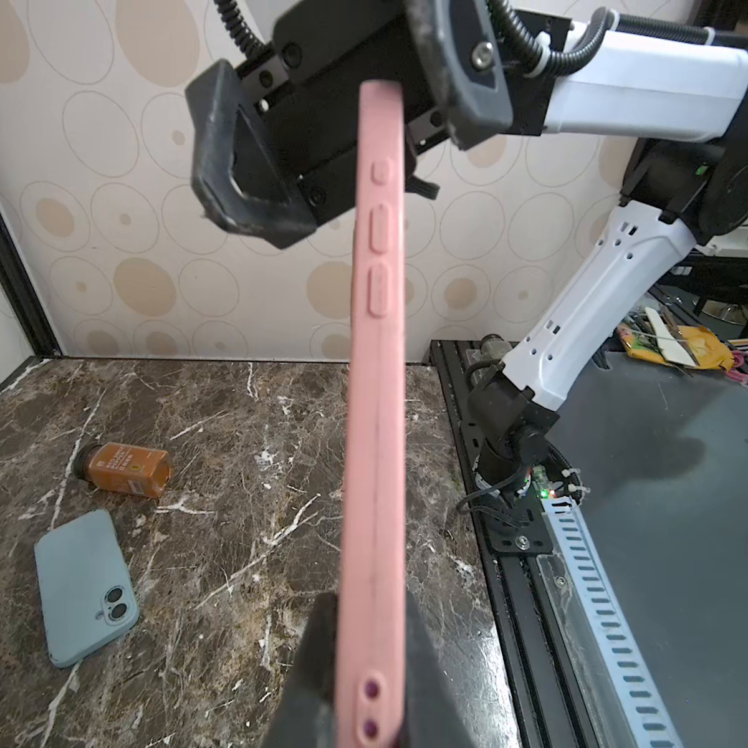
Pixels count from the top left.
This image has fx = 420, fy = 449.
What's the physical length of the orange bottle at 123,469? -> about 0.115 m
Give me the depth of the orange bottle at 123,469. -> about 0.492 m
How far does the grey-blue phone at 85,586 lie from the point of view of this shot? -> about 0.420 m
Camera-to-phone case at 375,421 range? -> about 0.074 m
